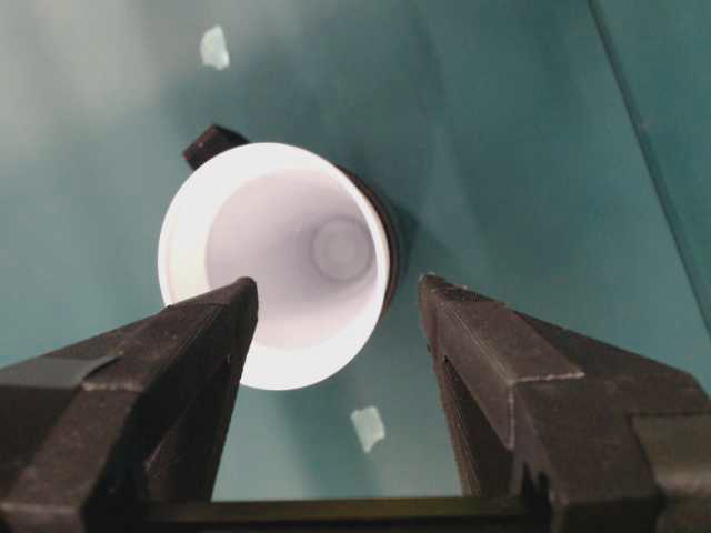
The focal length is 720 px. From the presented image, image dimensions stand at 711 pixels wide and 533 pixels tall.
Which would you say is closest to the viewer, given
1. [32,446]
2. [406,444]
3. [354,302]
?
[32,446]

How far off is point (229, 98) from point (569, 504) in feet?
0.91

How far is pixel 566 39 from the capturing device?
0.30 m

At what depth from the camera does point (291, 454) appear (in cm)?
33.2

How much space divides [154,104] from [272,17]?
66mm

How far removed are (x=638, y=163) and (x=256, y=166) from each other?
16.1 cm

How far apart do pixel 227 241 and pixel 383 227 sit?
61 millimetres

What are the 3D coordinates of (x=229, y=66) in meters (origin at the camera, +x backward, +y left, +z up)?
(-0.320, 0.054, 0.094)

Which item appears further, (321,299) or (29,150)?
(29,150)

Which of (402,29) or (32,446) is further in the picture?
(402,29)

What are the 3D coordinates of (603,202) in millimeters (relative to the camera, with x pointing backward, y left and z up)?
(-303, -106, 31)

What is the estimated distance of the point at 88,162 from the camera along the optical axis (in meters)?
0.33

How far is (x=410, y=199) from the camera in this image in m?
0.31

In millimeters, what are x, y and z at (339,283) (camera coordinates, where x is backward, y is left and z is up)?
(-308, 5, -3)

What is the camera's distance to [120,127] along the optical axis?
329mm

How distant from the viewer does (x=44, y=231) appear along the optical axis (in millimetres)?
339

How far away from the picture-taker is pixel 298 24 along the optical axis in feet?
1.03

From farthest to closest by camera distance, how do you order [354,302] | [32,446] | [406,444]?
1. [406,444]
2. [354,302]
3. [32,446]

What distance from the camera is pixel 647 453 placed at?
7.9 centimetres

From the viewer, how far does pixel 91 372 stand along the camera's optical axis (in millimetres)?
99

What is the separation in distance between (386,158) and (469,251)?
0.05 m

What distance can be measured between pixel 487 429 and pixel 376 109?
0.21 meters

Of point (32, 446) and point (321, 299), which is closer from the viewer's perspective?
point (32, 446)
